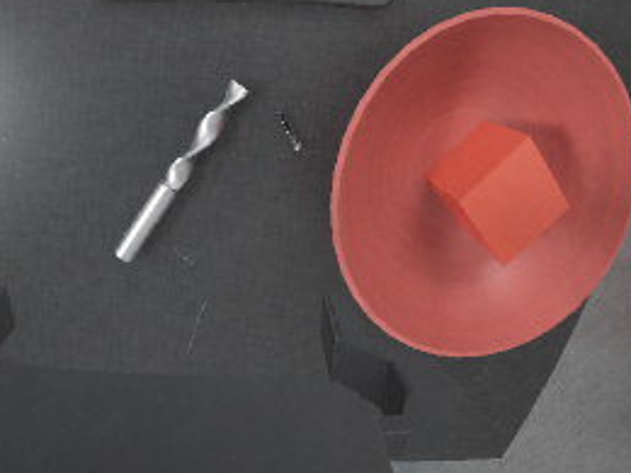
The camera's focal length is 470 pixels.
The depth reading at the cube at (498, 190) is 22 centimetres.
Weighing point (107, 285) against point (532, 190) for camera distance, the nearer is point (532, 190).
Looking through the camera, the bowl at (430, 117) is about 25 centimetres away.
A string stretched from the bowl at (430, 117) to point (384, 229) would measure 7 centimetres.
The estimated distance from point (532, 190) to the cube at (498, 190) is 2 centimetres.
